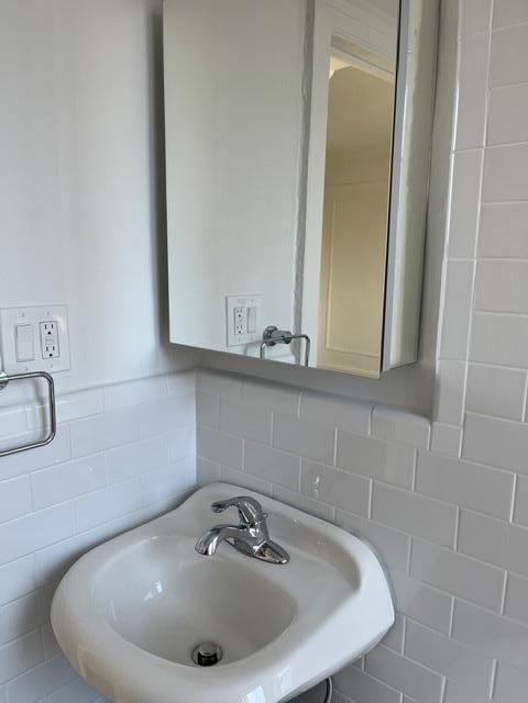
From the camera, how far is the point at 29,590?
42.1 inches

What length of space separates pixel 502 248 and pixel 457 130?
21 centimetres

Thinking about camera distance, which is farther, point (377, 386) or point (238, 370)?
point (238, 370)

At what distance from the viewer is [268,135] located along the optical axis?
3.49 feet

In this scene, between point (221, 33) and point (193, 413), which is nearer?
point (221, 33)

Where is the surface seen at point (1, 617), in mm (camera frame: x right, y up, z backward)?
(-527, -536, -1030)

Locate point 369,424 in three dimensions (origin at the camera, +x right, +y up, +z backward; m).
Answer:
(0.21, -0.14, -1.01)

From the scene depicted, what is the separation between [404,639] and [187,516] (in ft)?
1.81

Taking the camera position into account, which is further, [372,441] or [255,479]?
[255,479]

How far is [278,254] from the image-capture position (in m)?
1.08

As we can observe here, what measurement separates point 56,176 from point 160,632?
970mm

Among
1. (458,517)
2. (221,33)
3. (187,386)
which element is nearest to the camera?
(458,517)

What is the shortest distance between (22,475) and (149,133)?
0.79 metres

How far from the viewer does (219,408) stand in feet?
4.30

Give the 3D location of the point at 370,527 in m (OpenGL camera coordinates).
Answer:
(0.21, -0.36, -1.04)

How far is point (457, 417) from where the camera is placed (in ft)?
2.94

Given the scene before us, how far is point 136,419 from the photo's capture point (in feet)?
4.06

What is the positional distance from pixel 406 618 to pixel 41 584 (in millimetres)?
755

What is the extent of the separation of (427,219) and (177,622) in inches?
38.6

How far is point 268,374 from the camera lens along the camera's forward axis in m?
1.21

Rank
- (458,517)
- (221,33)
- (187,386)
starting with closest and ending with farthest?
(458,517) → (221,33) → (187,386)

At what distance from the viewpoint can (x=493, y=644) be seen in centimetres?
89

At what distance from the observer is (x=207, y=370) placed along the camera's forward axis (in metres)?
1.34
